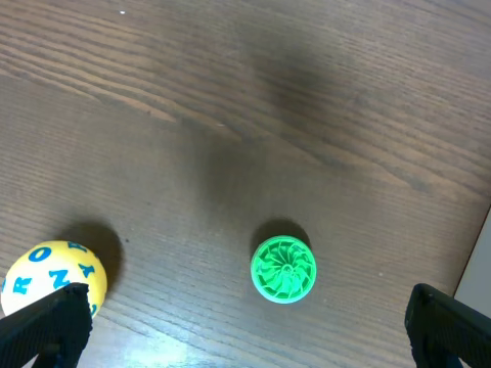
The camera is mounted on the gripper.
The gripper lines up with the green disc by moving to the right.
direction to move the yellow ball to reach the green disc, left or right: right
